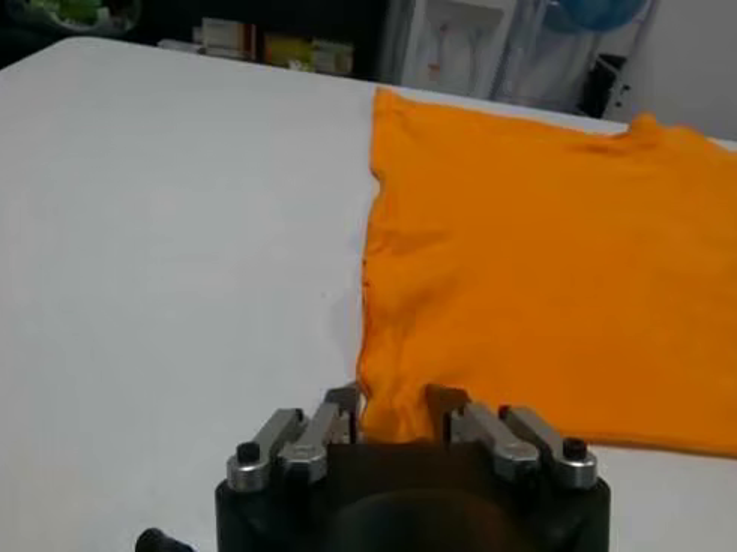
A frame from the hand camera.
Which of these two is further from the camera: the surface at x=69, y=189, the surface at x=643, y=131?
Answer:
The surface at x=643, y=131.
Which of these two is further from the camera: the surface at x=428, y=87, the surface at x=294, y=86?
Answer:
The surface at x=428, y=87.
Which of these two is further from the camera: the surface at x=479, y=260, the surface at x=180, y=488?
Answer:
The surface at x=479, y=260.
